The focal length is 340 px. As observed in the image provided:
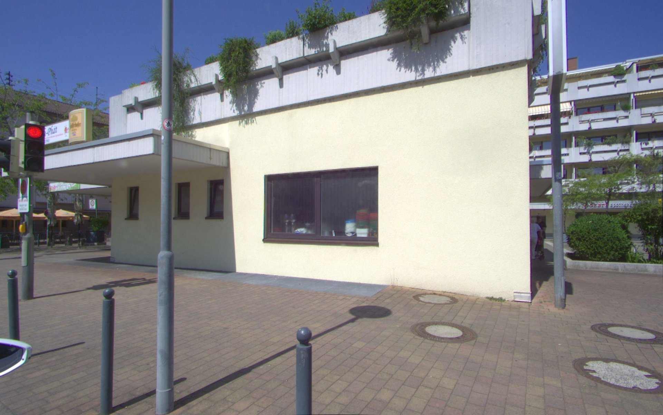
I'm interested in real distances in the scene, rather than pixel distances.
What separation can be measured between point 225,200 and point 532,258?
6.97 meters

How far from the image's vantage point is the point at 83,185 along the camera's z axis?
1418 cm

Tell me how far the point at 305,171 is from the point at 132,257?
674cm

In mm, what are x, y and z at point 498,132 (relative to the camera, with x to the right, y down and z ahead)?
(2893, -1344, 5873)

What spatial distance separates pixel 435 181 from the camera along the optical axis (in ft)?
20.9

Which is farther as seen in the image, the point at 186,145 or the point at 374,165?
the point at 186,145

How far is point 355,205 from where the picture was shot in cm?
722

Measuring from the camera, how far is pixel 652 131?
2895 cm

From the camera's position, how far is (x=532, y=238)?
5.57 meters

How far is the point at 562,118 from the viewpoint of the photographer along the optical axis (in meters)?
5.28

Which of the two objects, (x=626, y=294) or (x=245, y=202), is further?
(x=245, y=202)

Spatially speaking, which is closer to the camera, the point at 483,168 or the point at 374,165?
the point at 483,168

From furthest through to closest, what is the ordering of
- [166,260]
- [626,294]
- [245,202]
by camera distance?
1. [166,260]
2. [245,202]
3. [626,294]

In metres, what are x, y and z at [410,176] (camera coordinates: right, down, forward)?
(1.53, -0.70, 6.60)

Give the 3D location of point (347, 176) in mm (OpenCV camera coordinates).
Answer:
(340, -776, 7271)

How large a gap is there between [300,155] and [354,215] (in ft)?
6.11

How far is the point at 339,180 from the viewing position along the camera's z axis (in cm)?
739

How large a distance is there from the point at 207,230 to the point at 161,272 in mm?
1514

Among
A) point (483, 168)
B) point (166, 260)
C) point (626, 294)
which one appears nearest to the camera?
point (483, 168)

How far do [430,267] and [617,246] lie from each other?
7.19 metres

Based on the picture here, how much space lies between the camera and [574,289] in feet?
22.6

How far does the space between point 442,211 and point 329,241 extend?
2443 millimetres

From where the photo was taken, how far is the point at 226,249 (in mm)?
8829
